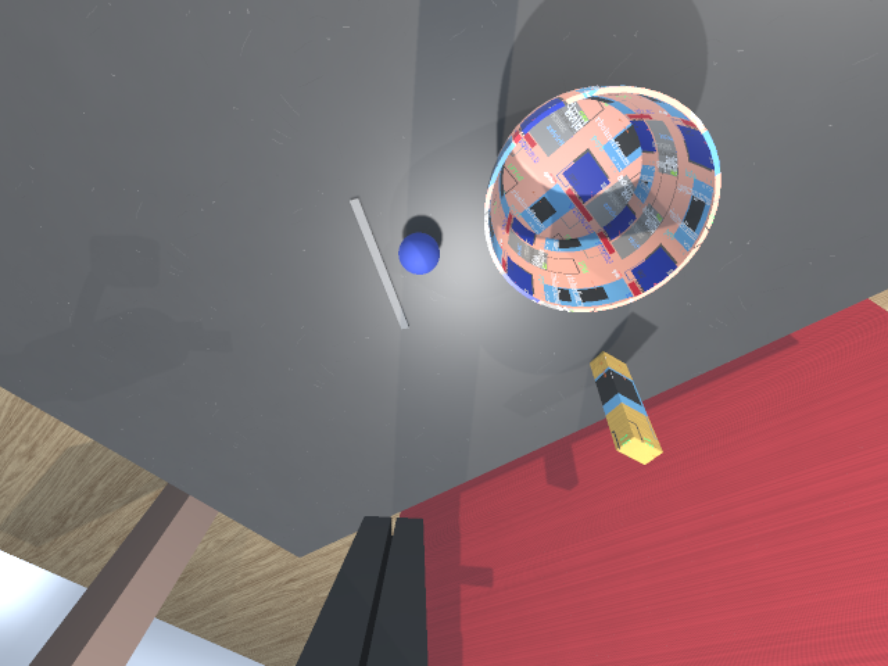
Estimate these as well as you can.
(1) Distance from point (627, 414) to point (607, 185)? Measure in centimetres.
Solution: Roughly 20.7 centimetres.
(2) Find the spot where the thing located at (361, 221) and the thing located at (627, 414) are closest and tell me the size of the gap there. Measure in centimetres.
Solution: Roughly 21.0 centimetres.
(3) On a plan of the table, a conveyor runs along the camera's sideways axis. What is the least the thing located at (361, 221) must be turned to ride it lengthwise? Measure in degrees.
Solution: Roughly 74 deg.
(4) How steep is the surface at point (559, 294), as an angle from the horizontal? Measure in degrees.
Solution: Roughly 88 deg.
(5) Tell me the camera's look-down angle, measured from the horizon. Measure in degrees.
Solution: Roughly 55 deg.
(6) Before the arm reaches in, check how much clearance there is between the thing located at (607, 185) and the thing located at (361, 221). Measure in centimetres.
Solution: Roughly 12.8 centimetres.
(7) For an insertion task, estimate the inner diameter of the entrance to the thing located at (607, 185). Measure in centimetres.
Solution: Roughly 13.9 centimetres.
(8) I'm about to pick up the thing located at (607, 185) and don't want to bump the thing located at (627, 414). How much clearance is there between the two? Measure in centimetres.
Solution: Roughly 12.6 centimetres.
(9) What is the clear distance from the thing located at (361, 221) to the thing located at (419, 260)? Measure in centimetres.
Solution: Roughly 2.7 centimetres.
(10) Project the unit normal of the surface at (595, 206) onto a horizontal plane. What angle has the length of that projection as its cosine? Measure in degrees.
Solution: Roughly 90 deg.
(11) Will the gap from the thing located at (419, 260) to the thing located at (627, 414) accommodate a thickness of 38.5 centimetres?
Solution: No.
